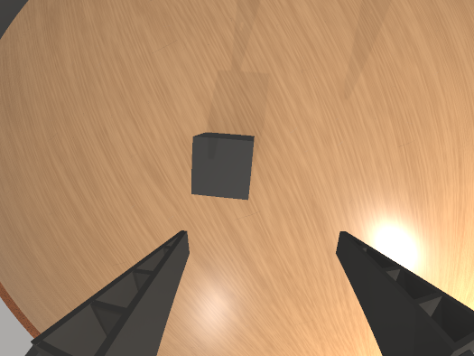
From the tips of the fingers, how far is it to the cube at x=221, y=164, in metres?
0.060 metres
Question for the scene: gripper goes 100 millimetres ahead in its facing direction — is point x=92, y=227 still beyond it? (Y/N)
N
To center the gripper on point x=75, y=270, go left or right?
Left
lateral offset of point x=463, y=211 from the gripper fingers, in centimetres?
26.5 centimetres to the right
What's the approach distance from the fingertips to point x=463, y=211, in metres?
0.069 metres
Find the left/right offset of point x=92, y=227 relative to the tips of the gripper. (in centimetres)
19.1 centimetres to the left
